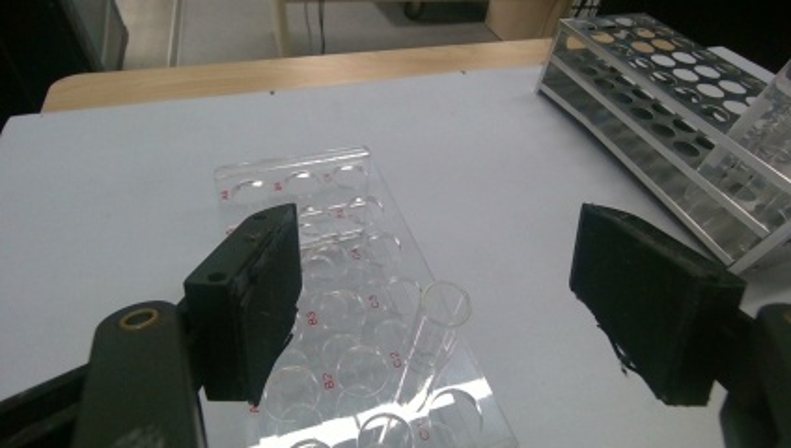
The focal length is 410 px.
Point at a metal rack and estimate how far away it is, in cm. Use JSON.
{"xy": [657, 96], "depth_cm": 29.3}
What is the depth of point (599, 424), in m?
0.200
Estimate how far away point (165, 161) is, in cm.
29.7
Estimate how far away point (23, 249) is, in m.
0.237
